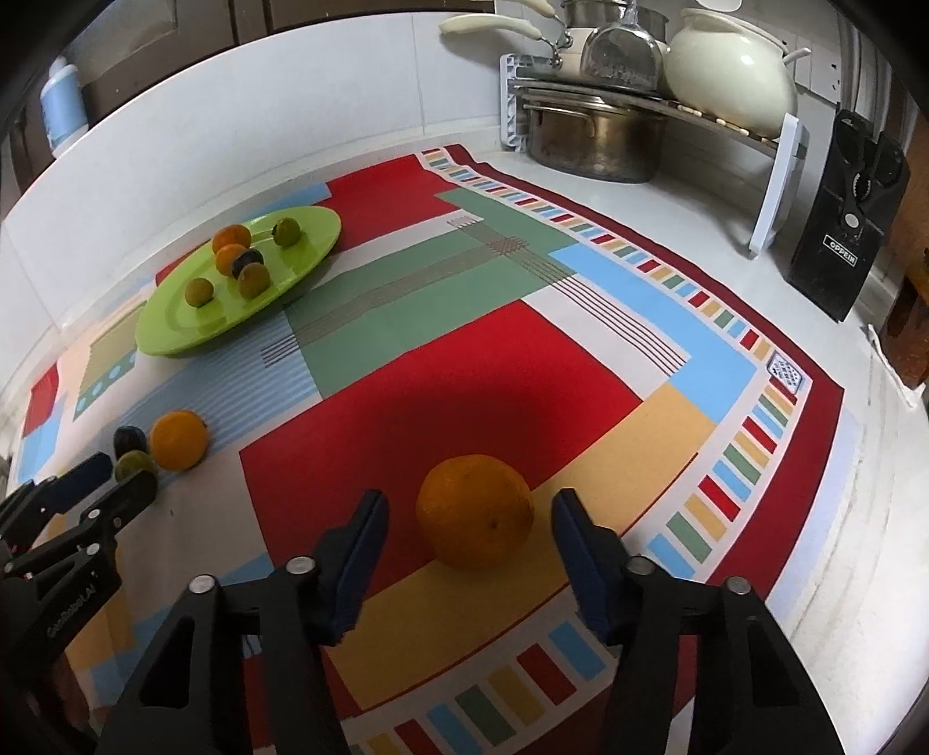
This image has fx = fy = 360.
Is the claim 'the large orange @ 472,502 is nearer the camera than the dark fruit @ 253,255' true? yes
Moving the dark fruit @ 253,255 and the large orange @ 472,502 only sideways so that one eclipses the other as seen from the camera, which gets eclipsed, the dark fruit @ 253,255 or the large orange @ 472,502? the dark fruit
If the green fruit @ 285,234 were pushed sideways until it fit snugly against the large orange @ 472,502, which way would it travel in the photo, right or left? right
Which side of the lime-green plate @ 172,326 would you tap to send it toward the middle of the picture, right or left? left
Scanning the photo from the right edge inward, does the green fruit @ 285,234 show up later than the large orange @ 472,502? yes
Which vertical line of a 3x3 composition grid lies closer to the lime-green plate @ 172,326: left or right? left
